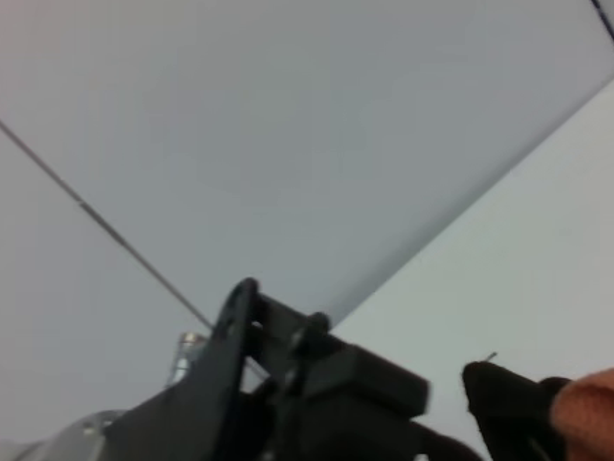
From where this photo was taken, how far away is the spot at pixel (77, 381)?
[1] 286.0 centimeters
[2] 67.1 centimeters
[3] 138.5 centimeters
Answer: 2
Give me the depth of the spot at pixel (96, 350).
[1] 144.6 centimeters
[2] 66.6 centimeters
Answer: 2
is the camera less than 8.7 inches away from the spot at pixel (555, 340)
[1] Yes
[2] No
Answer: 2
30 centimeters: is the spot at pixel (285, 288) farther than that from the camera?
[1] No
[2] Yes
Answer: 2
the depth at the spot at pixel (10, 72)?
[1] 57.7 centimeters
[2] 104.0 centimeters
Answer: 1
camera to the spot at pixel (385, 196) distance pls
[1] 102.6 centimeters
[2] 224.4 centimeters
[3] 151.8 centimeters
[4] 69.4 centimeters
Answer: 4
